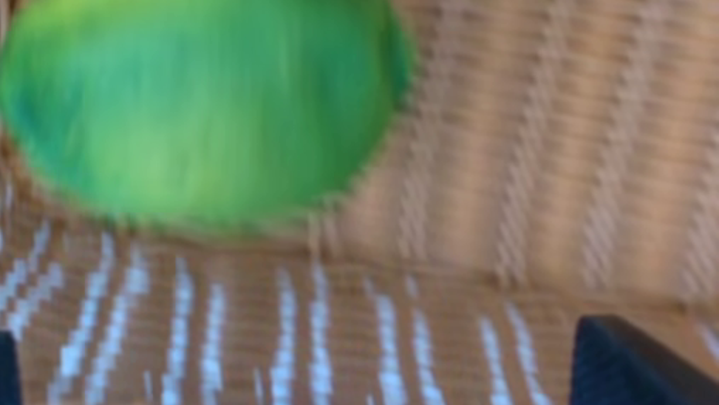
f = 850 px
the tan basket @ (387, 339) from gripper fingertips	9 cm
